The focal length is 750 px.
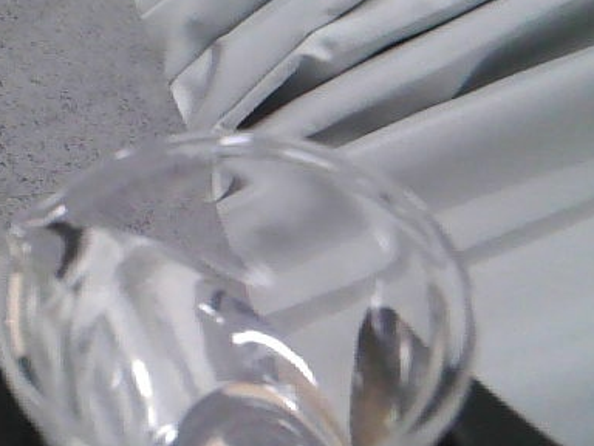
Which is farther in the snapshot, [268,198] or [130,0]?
[130,0]

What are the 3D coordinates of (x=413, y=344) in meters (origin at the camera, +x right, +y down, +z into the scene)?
(0.015, 0.016, 0.103)

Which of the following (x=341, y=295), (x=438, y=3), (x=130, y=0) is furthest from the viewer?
(x=130, y=0)

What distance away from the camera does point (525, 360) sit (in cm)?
58.6

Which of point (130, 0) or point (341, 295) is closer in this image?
point (341, 295)

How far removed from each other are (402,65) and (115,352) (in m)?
0.500

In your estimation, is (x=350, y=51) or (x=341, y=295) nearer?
(x=341, y=295)

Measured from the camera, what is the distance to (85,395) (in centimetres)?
10.8

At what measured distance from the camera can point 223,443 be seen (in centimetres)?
8.8

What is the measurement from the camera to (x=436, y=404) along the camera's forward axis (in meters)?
0.090

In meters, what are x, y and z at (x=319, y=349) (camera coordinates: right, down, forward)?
(0.003, 0.017, 0.105)

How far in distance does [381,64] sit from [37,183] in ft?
0.892

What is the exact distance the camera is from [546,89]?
1.784ft

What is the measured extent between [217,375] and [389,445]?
1.03 inches

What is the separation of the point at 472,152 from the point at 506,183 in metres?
0.043

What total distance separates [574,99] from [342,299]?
0.476 m

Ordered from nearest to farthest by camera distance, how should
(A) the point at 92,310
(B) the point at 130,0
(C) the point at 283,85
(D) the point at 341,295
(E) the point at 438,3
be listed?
1. (A) the point at 92,310
2. (D) the point at 341,295
3. (E) the point at 438,3
4. (C) the point at 283,85
5. (B) the point at 130,0

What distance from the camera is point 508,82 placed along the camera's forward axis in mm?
558

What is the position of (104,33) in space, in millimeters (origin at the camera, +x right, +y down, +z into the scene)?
(-151, -149, 577)

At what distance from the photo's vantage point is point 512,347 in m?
0.597

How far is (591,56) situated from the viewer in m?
0.536

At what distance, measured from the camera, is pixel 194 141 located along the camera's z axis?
13.4cm
